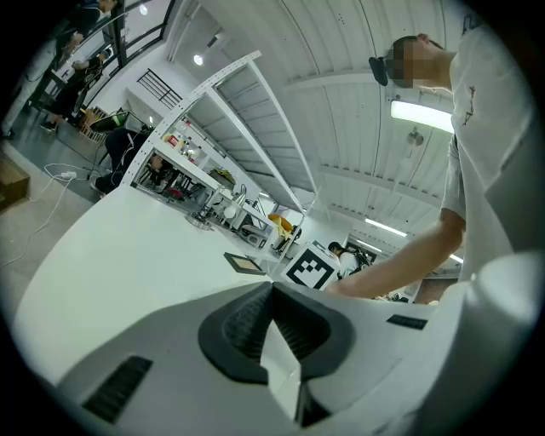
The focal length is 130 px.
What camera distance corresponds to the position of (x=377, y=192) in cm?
228.7

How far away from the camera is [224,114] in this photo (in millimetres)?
606

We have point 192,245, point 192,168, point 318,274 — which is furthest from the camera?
point 192,168

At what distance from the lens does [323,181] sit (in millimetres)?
3087

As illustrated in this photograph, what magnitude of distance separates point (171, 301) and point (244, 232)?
158.2 centimetres

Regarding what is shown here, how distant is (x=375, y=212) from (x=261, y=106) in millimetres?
3665

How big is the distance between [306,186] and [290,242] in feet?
2.901

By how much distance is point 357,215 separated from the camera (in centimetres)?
358.5

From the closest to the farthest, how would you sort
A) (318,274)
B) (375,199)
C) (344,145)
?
(318,274), (344,145), (375,199)

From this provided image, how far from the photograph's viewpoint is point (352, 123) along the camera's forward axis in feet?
4.580

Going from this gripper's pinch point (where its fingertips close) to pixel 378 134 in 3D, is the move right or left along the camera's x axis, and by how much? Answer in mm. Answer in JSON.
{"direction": "right", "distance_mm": 1459}

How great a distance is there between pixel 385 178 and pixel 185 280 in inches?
114.31

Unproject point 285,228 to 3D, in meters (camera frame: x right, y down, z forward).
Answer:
(0.183, 0.147, 1.602)

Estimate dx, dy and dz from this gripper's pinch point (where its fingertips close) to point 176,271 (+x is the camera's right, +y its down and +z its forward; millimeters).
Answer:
(-196, 55, 101)

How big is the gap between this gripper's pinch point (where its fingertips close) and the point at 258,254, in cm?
134.5

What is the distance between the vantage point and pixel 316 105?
1.425 metres

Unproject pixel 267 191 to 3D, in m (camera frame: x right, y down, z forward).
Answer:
(-0.048, -0.366, 1.790)

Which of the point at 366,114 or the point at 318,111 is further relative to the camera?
the point at 318,111

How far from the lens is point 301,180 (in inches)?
72.19

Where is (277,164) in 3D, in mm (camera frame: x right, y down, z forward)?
(86, -752, 1765)

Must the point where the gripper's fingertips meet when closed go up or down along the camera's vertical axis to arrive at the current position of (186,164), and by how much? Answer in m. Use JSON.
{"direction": "up", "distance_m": 0.326}

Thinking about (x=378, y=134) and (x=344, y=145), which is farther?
(x=344, y=145)

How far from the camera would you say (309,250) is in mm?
176

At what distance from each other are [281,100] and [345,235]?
4.222m

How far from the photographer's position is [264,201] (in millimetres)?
4359

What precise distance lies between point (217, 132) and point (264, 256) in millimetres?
1358
